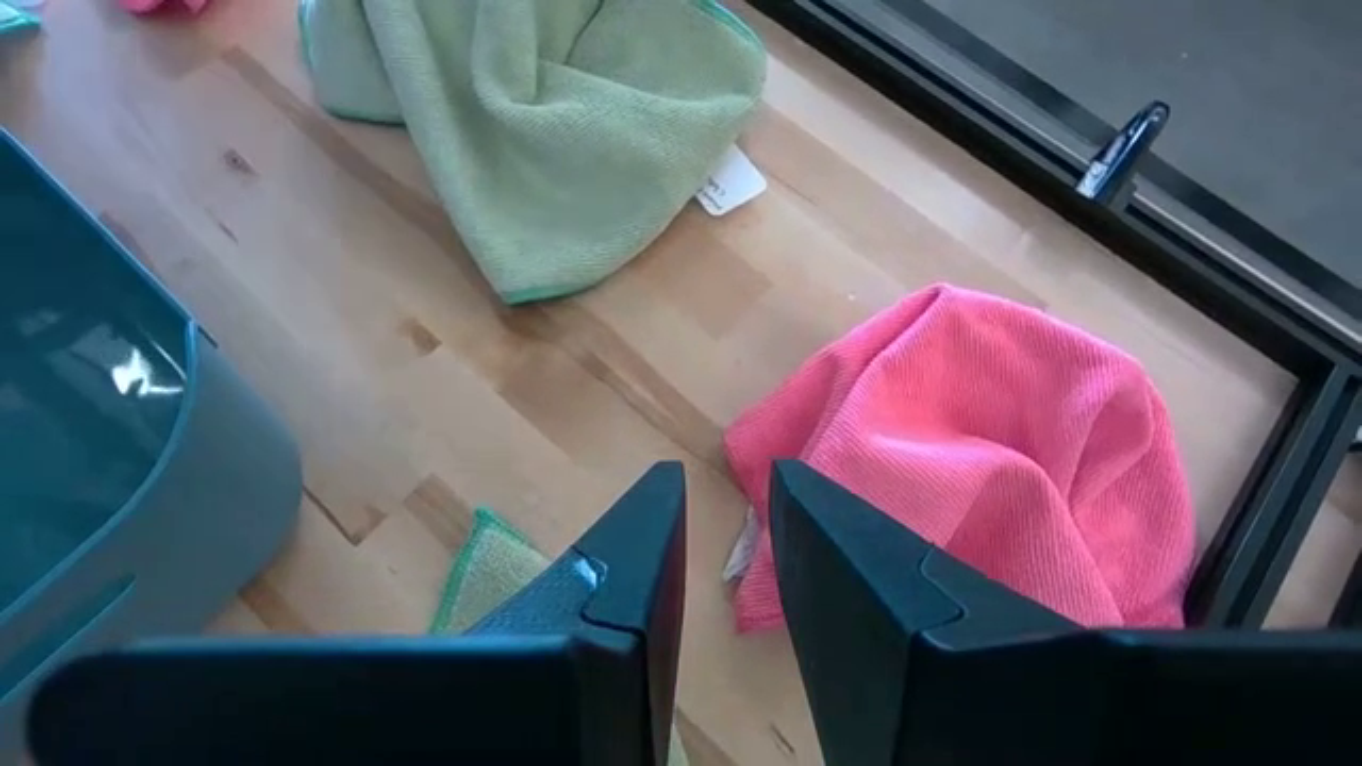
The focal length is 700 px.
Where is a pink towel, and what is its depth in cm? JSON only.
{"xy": [980, 469], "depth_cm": 26.8}
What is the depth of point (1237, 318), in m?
0.347
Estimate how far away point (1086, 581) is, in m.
0.264
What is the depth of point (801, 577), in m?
0.090
